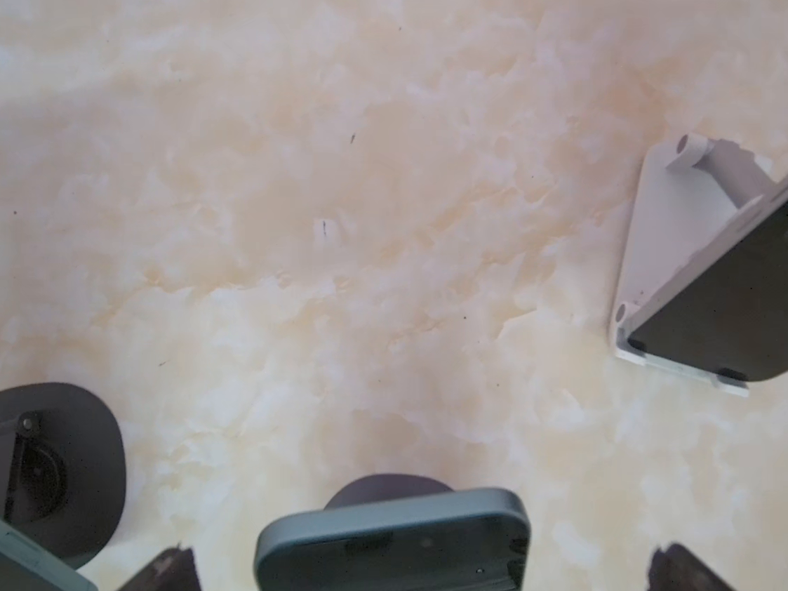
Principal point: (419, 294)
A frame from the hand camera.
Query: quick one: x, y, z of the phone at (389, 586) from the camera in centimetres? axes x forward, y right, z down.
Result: (12.2, -0.8, 6.8)
